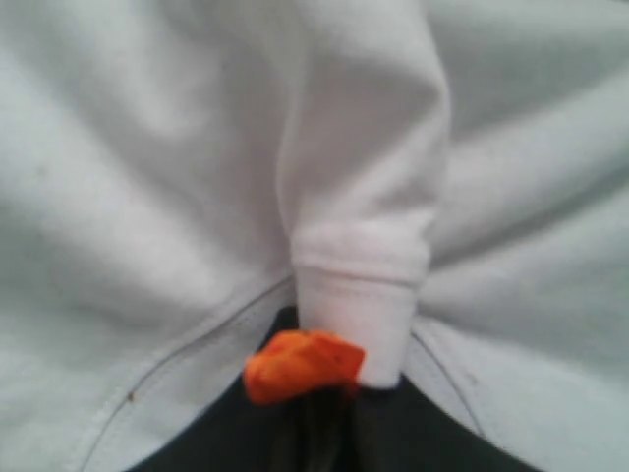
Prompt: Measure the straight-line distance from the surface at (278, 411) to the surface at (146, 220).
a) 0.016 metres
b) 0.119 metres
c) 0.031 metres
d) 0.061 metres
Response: d)

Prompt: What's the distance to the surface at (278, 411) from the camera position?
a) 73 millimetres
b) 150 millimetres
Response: a)

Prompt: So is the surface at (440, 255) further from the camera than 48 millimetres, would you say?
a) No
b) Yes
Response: b)

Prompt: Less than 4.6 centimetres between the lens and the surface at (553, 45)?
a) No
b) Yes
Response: a)

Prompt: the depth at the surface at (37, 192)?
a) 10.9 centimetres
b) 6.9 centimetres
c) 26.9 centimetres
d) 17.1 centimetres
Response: a)

